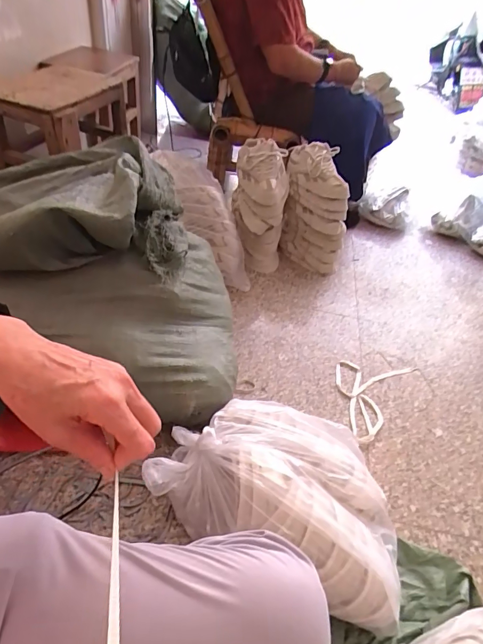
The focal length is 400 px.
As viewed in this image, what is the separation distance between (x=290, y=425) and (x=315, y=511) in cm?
18.8

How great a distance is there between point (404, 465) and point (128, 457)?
78.7cm

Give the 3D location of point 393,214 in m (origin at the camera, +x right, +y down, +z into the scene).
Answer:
(0.651, -0.463, 1.726)

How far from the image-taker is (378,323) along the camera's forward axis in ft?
4.176

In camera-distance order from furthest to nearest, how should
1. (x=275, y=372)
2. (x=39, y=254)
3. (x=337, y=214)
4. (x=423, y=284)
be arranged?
(x=423, y=284)
(x=337, y=214)
(x=275, y=372)
(x=39, y=254)

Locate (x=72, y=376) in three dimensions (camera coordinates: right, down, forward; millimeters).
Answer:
(-126, 41, 301)

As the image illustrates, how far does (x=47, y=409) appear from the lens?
0.293 metres

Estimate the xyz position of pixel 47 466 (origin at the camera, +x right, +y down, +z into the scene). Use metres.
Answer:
(-0.384, 0.286, 0.796)

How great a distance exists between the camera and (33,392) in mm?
290

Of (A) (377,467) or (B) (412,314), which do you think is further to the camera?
(B) (412,314)

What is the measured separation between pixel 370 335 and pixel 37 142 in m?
1.096

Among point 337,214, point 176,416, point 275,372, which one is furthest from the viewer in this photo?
point 337,214

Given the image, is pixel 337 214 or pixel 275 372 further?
pixel 337 214

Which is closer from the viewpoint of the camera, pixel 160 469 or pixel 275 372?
pixel 160 469

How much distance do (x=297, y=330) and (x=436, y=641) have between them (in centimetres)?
76.3

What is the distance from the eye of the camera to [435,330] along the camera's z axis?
127.0 cm

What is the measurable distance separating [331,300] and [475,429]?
53.9 cm

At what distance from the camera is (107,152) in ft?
2.741

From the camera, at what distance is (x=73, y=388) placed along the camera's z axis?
296mm

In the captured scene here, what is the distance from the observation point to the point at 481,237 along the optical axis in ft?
5.284

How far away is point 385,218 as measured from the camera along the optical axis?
167.8cm

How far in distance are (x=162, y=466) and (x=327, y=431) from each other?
34.0 centimetres

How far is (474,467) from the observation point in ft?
3.064
